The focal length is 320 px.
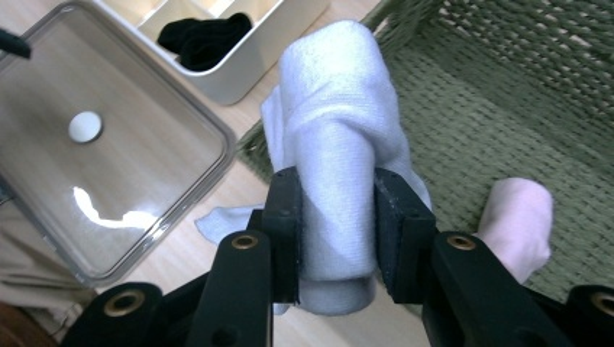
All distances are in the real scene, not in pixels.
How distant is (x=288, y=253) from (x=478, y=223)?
0.890ft

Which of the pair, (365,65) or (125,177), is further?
(125,177)

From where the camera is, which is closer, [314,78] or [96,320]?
[96,320]

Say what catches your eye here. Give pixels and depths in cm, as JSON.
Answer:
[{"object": "rolled white sock", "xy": [333, 145], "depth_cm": 8.8}, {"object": "green woven basket", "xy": [507, 109], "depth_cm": 31.4}]

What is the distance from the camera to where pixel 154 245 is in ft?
1.009

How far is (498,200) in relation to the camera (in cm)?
26.7

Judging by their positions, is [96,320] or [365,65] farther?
[365,65]

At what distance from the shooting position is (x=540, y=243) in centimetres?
24.6

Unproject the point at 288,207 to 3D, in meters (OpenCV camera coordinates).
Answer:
(-0.004, 0.008, 0.077)

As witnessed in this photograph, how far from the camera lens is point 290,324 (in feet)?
0.934

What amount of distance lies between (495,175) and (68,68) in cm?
47.9

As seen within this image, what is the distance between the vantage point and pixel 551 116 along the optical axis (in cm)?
30.9

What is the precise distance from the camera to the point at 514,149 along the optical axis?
0.304m

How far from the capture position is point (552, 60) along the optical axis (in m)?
0.285

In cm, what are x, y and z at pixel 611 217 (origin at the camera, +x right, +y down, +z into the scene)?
(27.7, 4.0, 28.4)

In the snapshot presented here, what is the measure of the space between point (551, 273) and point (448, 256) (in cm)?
29.1

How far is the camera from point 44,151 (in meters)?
0.340

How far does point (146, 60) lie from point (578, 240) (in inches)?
18.66
